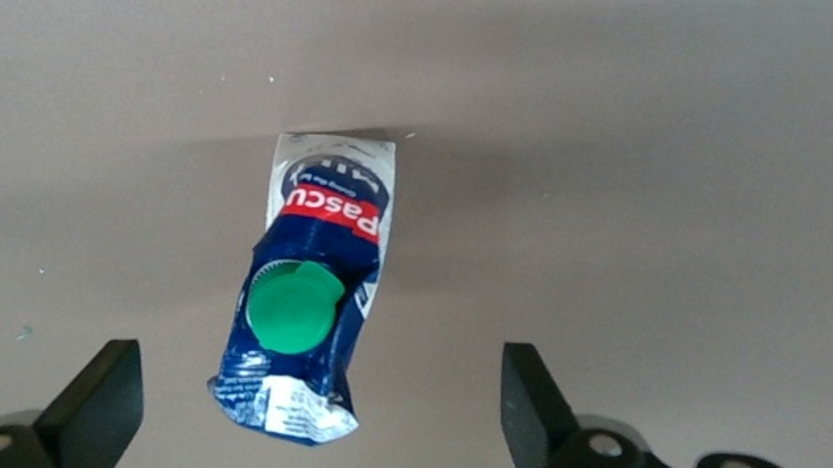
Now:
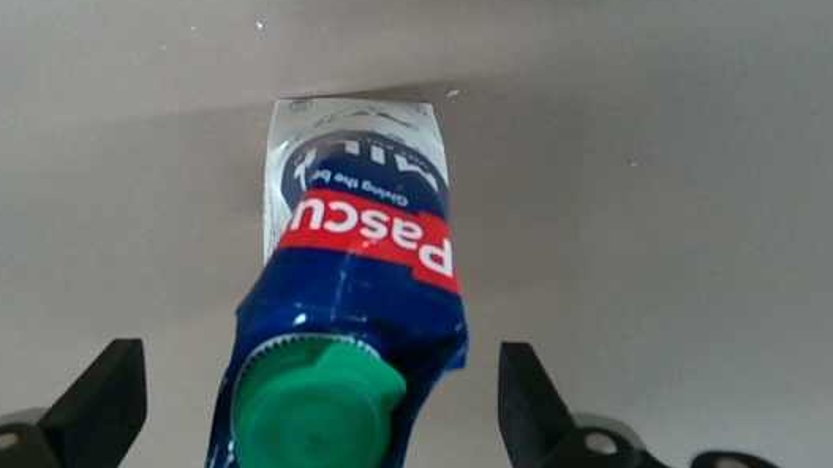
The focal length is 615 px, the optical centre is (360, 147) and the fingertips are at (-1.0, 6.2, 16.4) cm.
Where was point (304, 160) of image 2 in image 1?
[296, 170]
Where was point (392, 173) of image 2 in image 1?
[349, 179]
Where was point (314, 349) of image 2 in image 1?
[295, 266]
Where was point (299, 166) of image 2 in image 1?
[293, 174]
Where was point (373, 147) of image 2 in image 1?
[340, 164]
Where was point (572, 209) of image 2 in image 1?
[498, 228]
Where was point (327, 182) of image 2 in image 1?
[309, 180]
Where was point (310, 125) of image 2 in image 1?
[303, 151]
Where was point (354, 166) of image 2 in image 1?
[326, 173]
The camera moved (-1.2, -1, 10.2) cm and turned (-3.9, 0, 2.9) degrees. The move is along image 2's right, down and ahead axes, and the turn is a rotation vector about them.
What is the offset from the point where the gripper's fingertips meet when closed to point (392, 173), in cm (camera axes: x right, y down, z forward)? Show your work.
Match in image 1: (349, 179)
Lens distortion: small
With the camera's turn undone = (349, 179) rotated by (3.9, 0, -2.9) degrees = (350, 138)
Shift in x = 350 - 392 = -42 px
Pixels from centre = 350 - 360 = -10 px
Depth = (focal length * move right - pixels from centre * move ahead) / shift = (615 * (-1.2) - (-10) * 10.2) / (-42) = (-738 - (-102)) / (-42) = -636 / (-42) = 15.1 cm
Right of the camera = (x - centre x) * depth / focal length = (392 - 360) * 15.1 / 615 = 0.8 cm
Down from the camera = (y - centre y) * depth / focal length = (173 - 147) * 15.1 / 615 = 0.6 cm
Offset = (right, down, depth) - fingertips = (0.8, 0.6, 15.1) - (-1.0, 6.2, 16.4) = (1.8, -5.6, -1.3) cm
Is that point where the fingertips would close? no
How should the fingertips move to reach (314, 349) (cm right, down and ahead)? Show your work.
Match in image 1: (295, 266)
Lens distortion: small
With the camera's turn undone = (295, 266) rotated by (3.9, 0, -2.9) degrees = (301, 226)
Shift in y = 226 - 349 = -123 px
Pixels from centre = 226 - 147 = 79 px
Depth = (focal length * move down - pixels from centre * move ahead) / shift = (615 * (-1) - 79 * 10.2) / (-123) = (-615 - 805.8) / (-123) = -1420.8 / (-123) = 11.6 cm
Right of the camera = (x - centre x) * depth / focal length = (314 - 360) * 11.6 / 615 = -0.9 cm
Down from the camera = (y - centre y) * depth / focal length = (349 - 147) * 11.6 / 615 = 3.8 cm
Offset = (right, down, depth) - fingertips = (-0.9, 3.8, 11.6) - (-1.0, 6.2, 16.4) = (0.1, -2.4, -4.8) cm
Is that point where the fingertips would close? no
